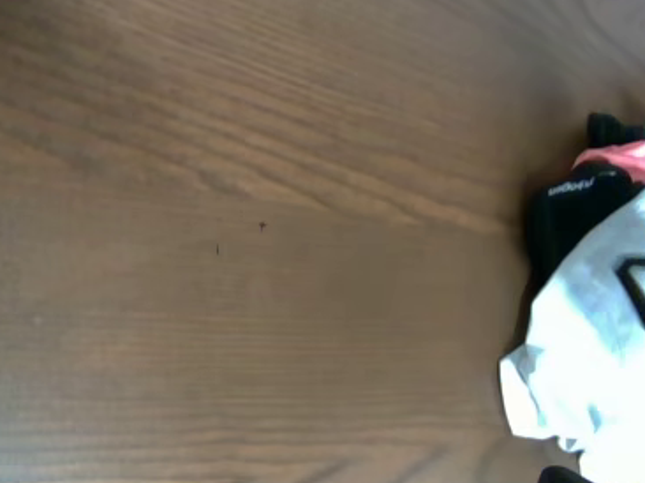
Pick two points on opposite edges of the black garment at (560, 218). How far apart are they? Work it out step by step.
True span: about 11.1 cm
Endpoints: (527, 251), (615, 167)
Apparent span = sqrt((615 - 527)^2 + (251 - 167)^2) = 122 px
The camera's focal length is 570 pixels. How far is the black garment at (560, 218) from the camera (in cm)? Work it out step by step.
Distance from the camera = focal length * true span / apparent span = 570 * 11.1 / 122 = 51.9 cm
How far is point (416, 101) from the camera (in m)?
0.467
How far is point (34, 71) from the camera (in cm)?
30.2
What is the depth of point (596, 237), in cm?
52.3
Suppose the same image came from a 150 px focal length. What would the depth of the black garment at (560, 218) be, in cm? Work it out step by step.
Distance from the camera = focal length * true span / apparent span = 150 * 11.1 / 122 = 13.6 cm
